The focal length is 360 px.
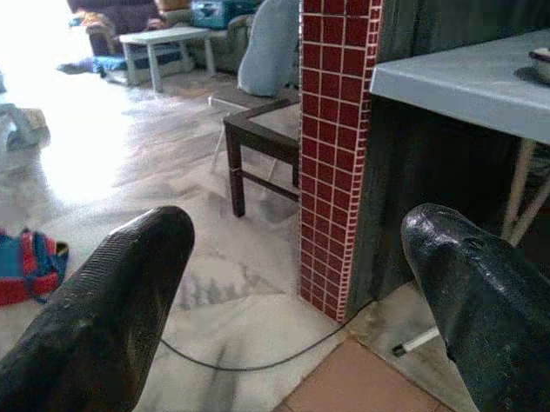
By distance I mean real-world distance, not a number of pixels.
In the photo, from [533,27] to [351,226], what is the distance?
719 millimetres

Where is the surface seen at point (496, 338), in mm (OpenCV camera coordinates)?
(39, 24, 62)

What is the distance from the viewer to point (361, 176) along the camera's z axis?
2.387 feet

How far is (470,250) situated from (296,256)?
114.7 centimetres

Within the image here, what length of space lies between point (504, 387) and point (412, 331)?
1001 mm

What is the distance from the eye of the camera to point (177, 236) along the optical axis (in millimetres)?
90

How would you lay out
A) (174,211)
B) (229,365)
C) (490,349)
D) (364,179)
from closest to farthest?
(490,349)
(174,211)
(364,179)
(229,365)

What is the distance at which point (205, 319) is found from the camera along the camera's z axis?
1004 millimetres

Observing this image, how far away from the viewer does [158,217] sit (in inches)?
3.45

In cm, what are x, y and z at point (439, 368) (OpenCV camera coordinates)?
(41.0, 40.8, 87.9)

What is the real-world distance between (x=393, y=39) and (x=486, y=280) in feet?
2.109

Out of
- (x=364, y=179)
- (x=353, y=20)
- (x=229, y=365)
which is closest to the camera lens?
(x=353, y=20)

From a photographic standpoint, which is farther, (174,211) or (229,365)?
(229,365)

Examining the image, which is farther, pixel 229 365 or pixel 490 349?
pixel 229 365

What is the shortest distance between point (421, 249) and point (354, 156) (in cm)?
62.9

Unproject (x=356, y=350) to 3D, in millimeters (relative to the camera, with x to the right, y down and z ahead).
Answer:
(214, 381, 930)

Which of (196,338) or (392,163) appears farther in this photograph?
(196,338)

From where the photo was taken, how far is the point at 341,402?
2.720 ft

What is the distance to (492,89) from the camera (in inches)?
17.71

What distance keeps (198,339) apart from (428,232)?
0.966 meters

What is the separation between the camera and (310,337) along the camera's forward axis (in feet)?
3.145

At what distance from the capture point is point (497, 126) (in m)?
0.441

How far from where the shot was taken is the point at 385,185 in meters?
0.810
